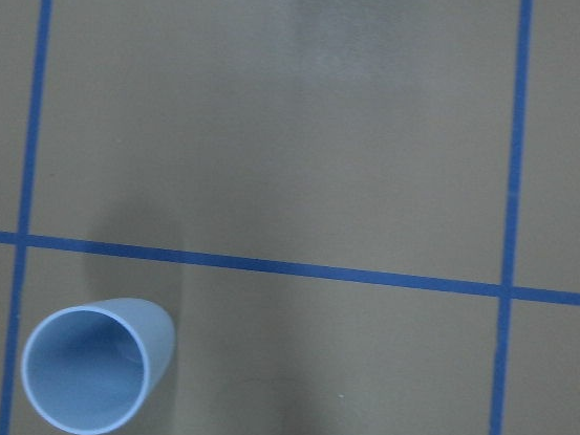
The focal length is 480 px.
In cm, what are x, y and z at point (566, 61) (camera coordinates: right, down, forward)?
(22.5, -12.7, 38.7)

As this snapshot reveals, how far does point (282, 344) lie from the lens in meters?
0.400

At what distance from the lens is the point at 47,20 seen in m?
0.405

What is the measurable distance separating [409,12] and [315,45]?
8.2 centimetres

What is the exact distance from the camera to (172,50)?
15.78 inches

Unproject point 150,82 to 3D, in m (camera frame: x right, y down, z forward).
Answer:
(-0.116, -0.113, 0.402)

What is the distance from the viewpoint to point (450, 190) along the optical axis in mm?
392

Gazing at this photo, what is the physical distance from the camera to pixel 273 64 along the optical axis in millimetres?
397

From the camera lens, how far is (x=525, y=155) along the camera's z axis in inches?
15.32

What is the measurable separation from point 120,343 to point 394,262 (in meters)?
0.237

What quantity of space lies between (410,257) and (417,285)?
24mm

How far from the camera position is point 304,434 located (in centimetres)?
40.1

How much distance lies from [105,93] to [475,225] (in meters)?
0.325

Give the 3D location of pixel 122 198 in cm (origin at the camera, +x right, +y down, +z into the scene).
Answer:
(-14.0, -1.6, 40.4)

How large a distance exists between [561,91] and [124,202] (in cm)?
37.0

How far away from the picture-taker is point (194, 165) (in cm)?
40.1

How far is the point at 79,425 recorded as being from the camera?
0.325 meters

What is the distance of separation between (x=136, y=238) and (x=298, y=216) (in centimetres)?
13.6
